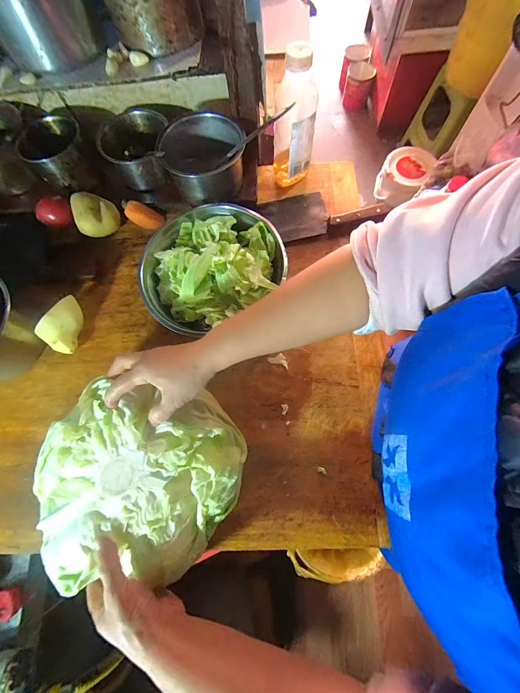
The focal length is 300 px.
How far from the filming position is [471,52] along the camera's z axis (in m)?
1.07

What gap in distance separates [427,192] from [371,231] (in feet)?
3.50

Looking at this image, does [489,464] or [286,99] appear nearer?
[489,464]

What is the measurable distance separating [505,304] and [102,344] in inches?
21.34

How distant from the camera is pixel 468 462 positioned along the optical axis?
0.17 meters

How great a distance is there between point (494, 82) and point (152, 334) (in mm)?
1399

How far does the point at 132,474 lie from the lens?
1.159 feet

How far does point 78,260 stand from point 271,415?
46.0 cm

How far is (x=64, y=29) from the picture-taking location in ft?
1.25

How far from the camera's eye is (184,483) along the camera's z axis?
36.4 cm

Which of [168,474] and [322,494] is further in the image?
[322,494]

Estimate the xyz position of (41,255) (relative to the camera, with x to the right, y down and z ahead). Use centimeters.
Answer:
(-41.4, -17.3, 55.9)

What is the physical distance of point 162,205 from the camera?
1.944 feet

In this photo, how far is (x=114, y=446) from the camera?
1.187ft

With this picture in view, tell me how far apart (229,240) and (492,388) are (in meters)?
0.45

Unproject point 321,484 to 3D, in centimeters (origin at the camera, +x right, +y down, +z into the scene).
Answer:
(9.0, 20.3, 43.3)

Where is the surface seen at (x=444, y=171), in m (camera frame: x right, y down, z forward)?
(0.697, -0.661, 1.116)

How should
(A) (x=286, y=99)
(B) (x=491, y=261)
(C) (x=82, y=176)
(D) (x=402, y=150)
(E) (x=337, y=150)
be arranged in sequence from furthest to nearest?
(E) (x=337, y=150) > (D) (x=402, y=150) > (C) (x=82, y=176) > (A) (x=286, y=99) > (B) (x=491, y=261)

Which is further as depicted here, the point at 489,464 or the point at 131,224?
the point at 131,224

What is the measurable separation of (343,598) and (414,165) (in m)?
1.82

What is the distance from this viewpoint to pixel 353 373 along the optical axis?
47.9cm

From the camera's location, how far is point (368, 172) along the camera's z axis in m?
1.74

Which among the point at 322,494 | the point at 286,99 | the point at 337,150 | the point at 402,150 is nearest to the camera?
the point at 322,494
